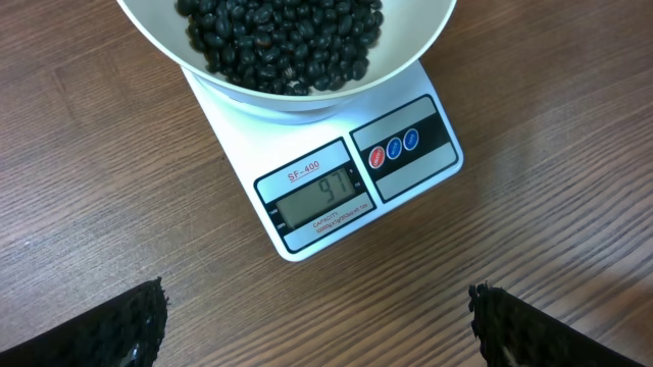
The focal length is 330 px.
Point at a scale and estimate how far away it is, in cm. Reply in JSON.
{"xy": [330, 171], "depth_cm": 22.5}
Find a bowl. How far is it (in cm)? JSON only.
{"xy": [415, 16], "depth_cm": 18.2}
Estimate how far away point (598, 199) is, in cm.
27.9
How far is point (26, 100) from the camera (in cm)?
21.8
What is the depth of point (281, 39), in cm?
19.4
